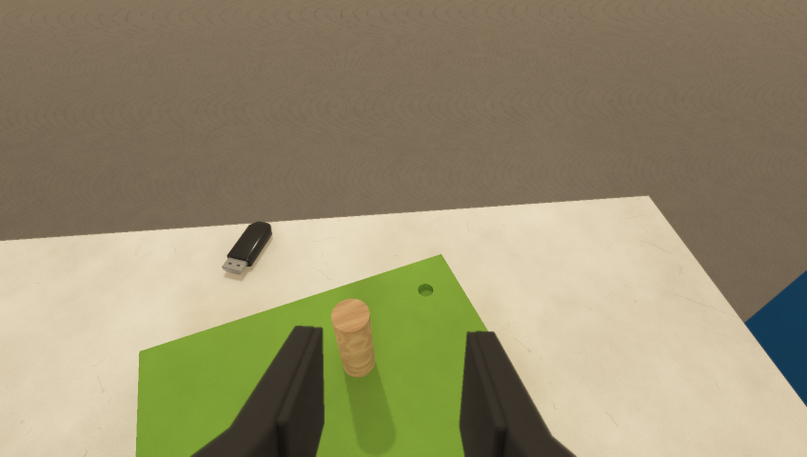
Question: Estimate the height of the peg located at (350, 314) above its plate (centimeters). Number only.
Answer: 4.3

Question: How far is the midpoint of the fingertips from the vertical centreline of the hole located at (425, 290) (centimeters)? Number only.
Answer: 9.5

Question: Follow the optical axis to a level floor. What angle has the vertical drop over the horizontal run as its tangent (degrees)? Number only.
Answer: 47

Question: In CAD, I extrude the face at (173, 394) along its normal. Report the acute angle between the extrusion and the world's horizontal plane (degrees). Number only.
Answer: 90

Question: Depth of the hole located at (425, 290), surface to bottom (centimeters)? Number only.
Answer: 0.4

